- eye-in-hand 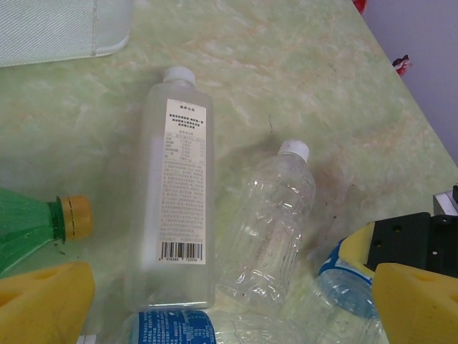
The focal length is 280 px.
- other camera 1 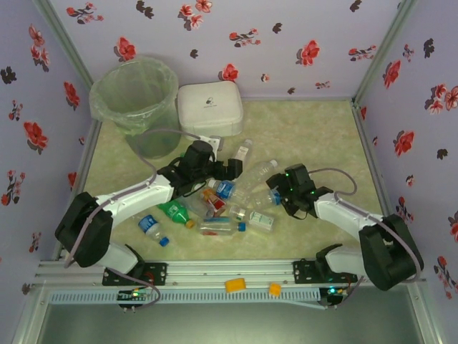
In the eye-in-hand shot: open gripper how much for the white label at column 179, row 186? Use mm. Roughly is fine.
31 millimeters
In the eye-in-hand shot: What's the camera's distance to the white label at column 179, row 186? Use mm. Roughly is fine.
197 millimeters
